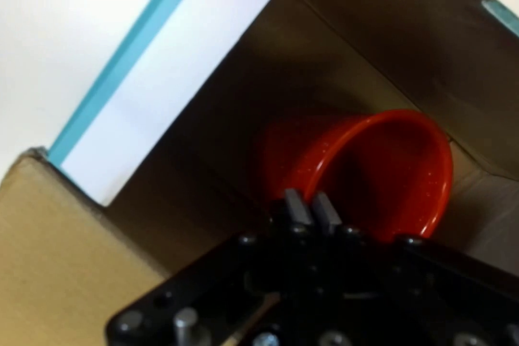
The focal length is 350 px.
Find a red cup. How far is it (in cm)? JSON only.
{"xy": [373, 159], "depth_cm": 22.5}
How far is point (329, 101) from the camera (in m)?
0.28
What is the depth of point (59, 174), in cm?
13.7
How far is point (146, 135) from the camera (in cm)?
12.4
